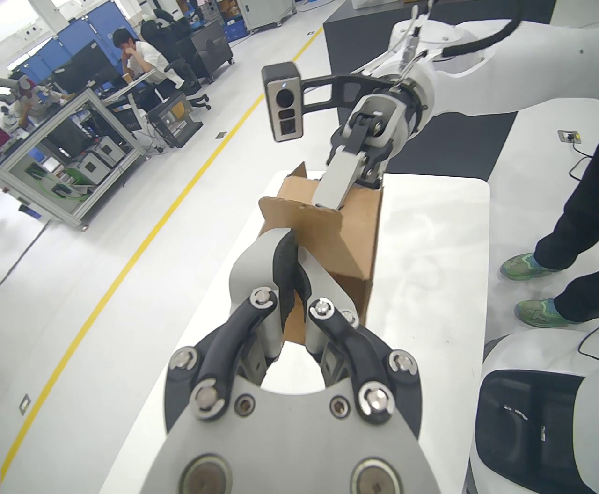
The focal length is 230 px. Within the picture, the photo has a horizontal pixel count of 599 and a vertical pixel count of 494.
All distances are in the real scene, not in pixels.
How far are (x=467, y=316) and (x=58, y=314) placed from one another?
274.5 cm

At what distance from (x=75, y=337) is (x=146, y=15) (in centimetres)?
417.2

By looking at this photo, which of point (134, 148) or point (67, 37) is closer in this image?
point (134, 148)

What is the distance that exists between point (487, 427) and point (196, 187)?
237.6 cm

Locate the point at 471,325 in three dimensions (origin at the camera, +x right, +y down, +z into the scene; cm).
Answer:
(31.3, 13.2, 37.4)

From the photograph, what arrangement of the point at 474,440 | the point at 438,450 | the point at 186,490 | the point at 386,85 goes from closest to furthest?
the point at 186,490 → the point at 386,85 → the point at 438,450 → the point at 474,440

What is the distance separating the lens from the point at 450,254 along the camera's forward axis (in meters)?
0.448

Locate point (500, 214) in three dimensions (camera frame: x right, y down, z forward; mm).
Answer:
(1093, -186, 1114)

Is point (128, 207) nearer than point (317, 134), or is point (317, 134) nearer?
point (317, 134)

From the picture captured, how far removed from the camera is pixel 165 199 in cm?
213.9

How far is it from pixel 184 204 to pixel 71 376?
1.523 metres

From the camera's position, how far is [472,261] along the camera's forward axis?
0.426 meters

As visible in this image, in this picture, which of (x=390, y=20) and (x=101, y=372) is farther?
(x=101, y=372)

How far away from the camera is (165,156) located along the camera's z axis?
2648 mm

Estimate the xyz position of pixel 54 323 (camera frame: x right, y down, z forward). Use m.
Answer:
(-2.010, 0.624, 1.746)

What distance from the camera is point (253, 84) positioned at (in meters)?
3.013

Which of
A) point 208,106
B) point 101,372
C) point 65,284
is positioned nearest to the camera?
point 101,372

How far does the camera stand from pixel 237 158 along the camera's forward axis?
214.3 centimetres

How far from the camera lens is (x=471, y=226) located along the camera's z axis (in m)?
0.462

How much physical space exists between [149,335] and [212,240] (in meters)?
0.750

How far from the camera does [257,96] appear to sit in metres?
2.770

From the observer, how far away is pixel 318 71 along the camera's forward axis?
261.8 centimetres

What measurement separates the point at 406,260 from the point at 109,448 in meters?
1.794
